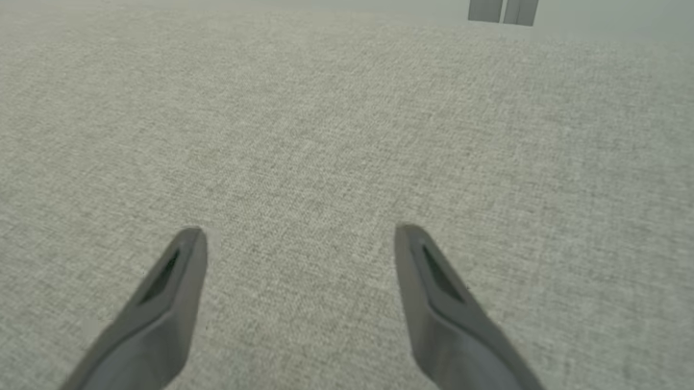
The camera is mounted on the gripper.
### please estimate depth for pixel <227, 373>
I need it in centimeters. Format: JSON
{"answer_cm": 11.5}

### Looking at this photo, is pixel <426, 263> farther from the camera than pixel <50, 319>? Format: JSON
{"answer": false}

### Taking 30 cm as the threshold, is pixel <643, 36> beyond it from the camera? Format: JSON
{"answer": true}

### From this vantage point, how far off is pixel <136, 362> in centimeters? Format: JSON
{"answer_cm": 7.1}

